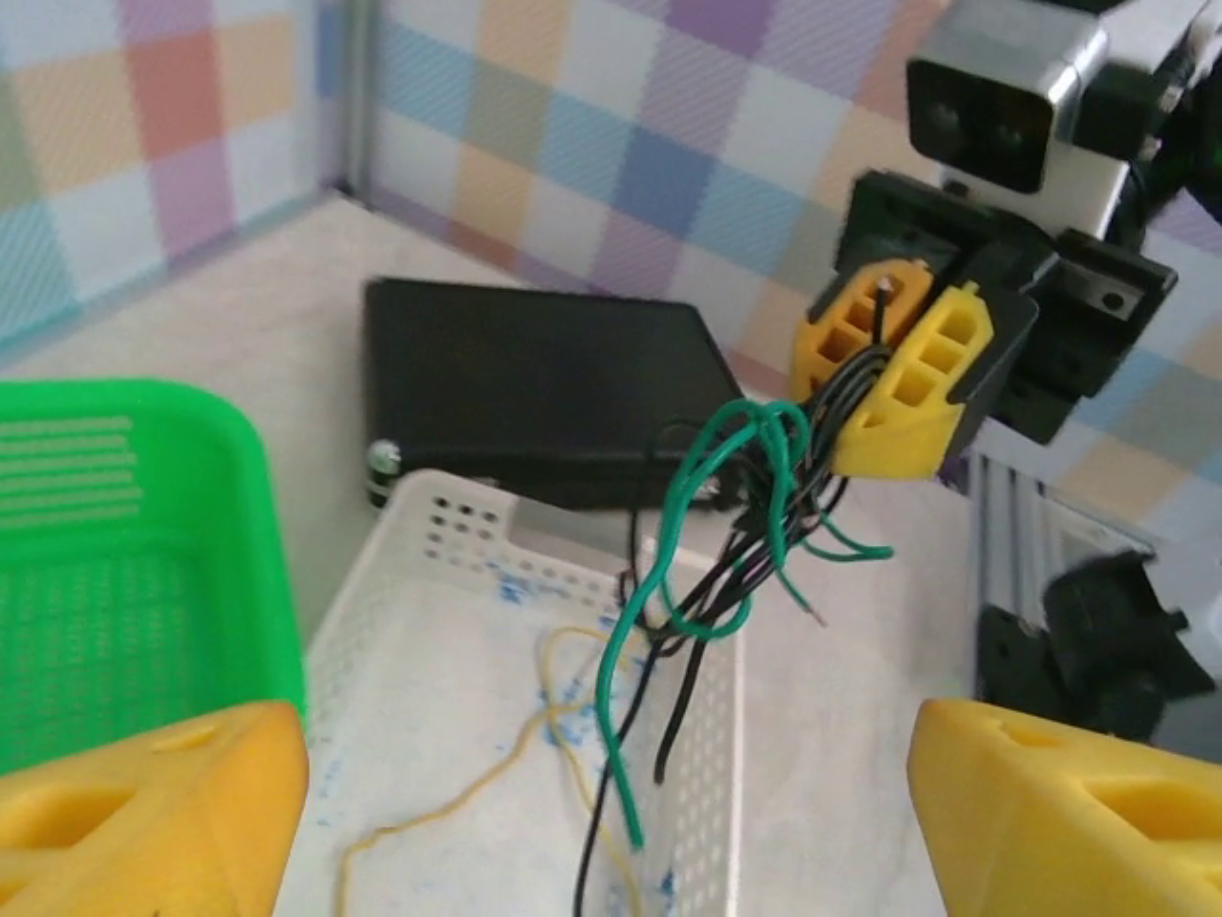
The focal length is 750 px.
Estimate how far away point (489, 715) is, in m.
0.431
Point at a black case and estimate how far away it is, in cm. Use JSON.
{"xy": [537, 392], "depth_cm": 54.5}
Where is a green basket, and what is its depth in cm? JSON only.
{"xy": [146, 600], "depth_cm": 42.4}
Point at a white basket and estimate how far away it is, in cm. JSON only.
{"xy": [443, 612], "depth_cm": 47.1}
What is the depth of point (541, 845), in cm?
38.9
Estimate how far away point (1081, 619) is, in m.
0.449
